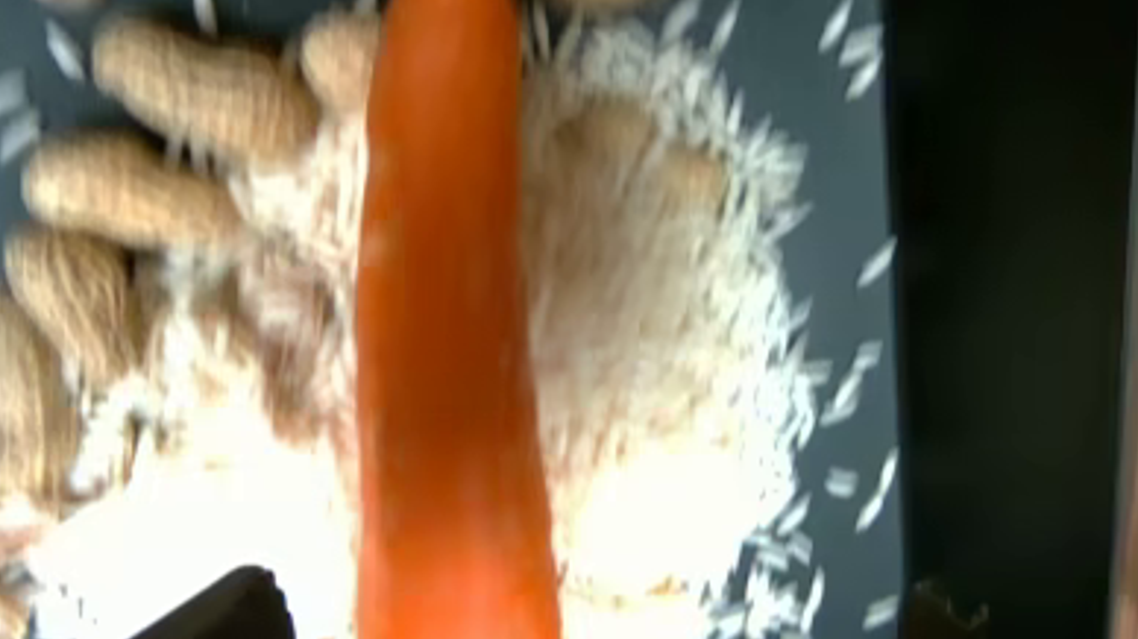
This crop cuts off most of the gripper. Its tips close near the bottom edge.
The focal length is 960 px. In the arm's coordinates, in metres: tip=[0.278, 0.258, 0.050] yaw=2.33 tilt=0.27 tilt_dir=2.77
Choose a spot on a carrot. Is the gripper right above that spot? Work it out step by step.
Carrot: at (459, 581)
Going straight down, the gripper lands at: (503, 389)
Error right in the image ≈ -0.011 m
Error up in the image ≈ -0.006 m
Image right, in the arm's axes = (cos(yaw), sin(yaw)) = (cos(2.33), sin(2.33)) = (-0.688, 0.725)
Image up, in the arm's axes = (-sin(yaw), cos(yaw)) = (-0.725, -0.688)
Move = error right × image right + error up × image up = -0.011 × (-0.688, 0.725) + (-0.006) × (-0.725, -0.688) = (0.012, -0.004) m
New position = tip + move = (0.278, 0.258) + (0.012, -0.004) = (0.290, 0.254) m
Distance to move = √(0.012² + (-0.004)²) = 0.013 m
Lined up (within 0.02 m)? 0.013 < 0.02, so yes
